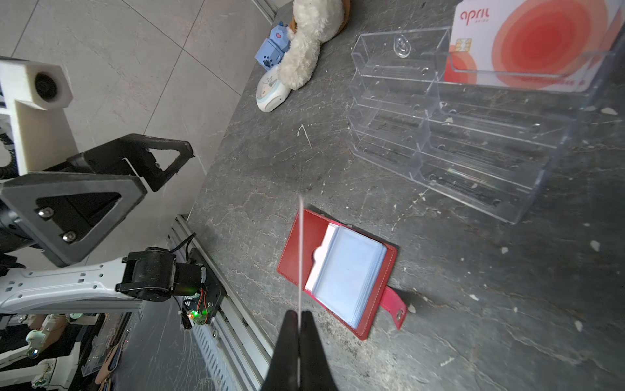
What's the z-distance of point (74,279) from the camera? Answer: It's 38.5 cm away.
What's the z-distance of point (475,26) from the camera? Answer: It's 16.9 cm away.
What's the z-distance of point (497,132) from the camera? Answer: It's 22.3 cm away.
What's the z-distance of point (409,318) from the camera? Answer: It's 22.6 cm away.
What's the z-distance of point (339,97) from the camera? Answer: It's 39.2 cm away.
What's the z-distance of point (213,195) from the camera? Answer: It's 60.9 cm away.
